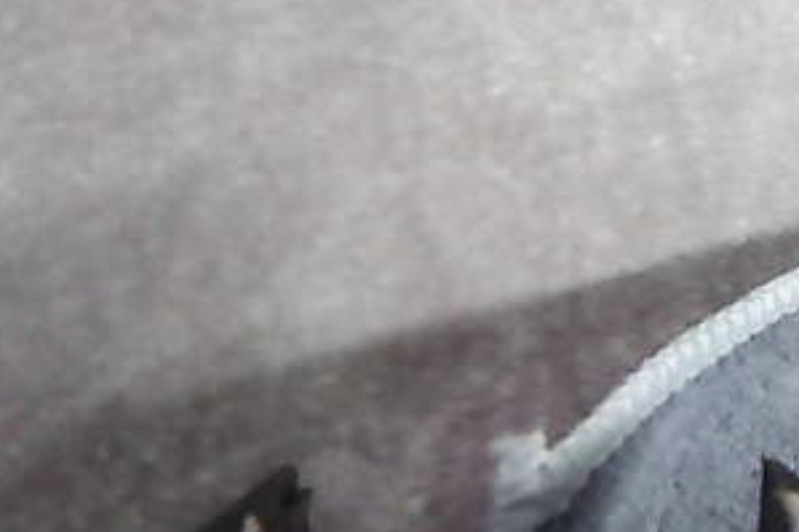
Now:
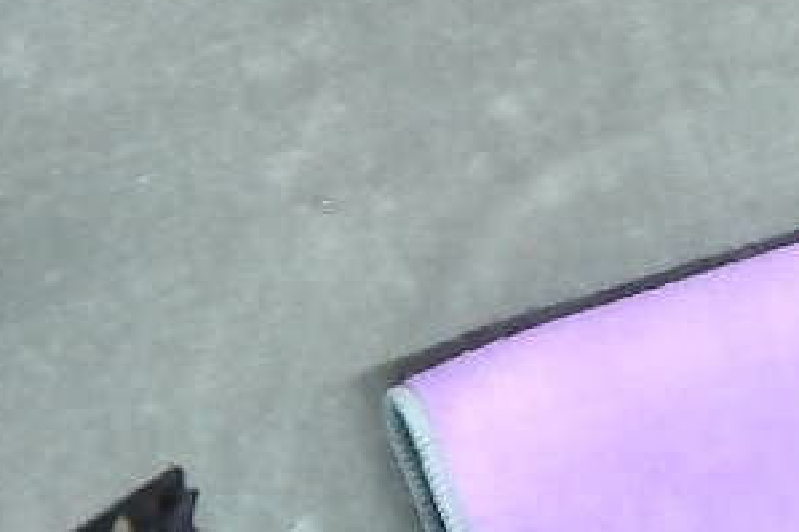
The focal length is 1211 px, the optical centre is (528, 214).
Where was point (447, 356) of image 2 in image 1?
out of view
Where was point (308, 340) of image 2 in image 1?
out of view
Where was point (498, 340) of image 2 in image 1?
out of view
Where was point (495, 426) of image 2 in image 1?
out of view
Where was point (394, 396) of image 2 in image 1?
out of view
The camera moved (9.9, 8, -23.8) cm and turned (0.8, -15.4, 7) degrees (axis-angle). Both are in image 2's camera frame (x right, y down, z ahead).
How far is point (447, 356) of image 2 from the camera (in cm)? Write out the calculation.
Match in image 1: out of view, so can't triangulate
Depth ~ 36.1 cm
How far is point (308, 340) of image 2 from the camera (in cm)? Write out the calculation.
Match in image 1: out of view, so can't triangulate
Depth ~ 35.0 cm
